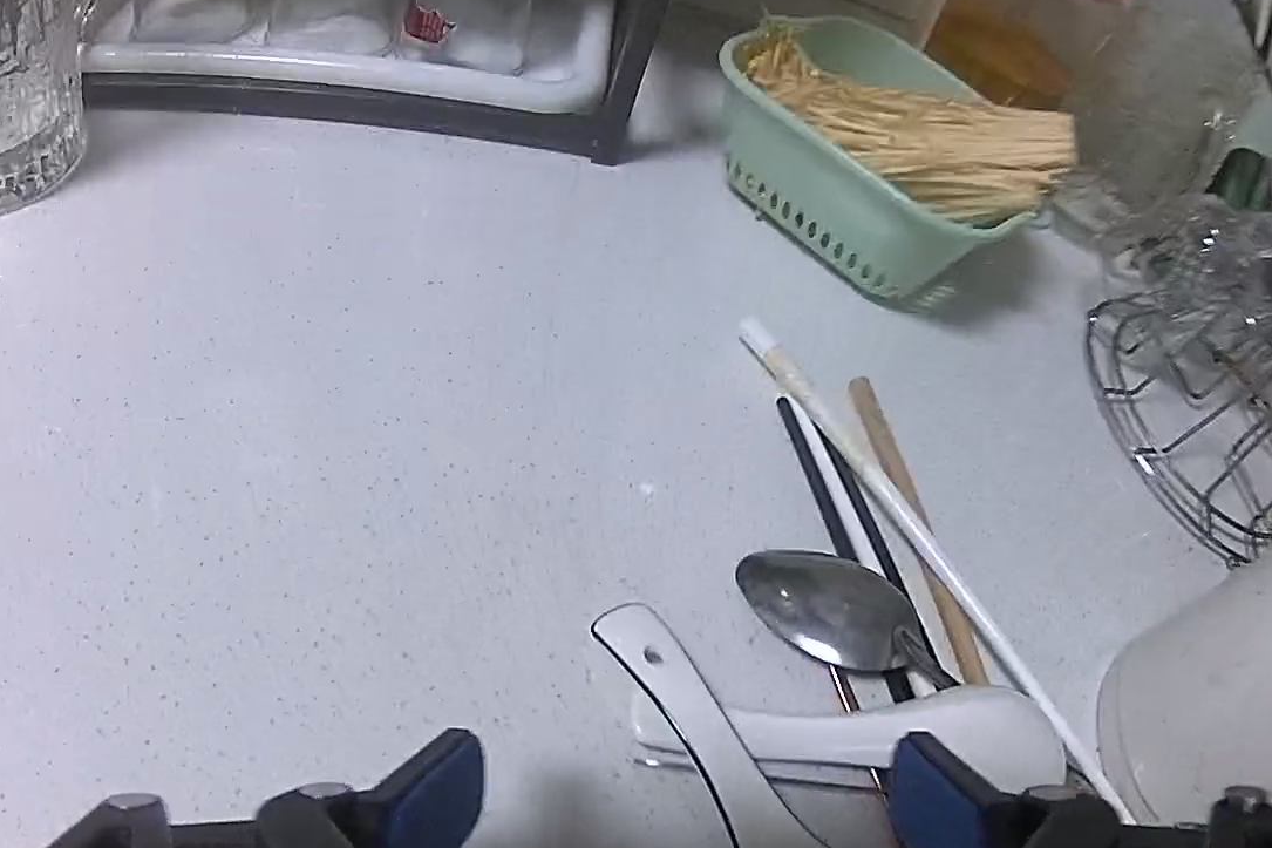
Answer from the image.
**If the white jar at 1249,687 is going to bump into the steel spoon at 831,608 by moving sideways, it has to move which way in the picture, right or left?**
left

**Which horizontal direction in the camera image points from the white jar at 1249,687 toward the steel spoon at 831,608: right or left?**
left

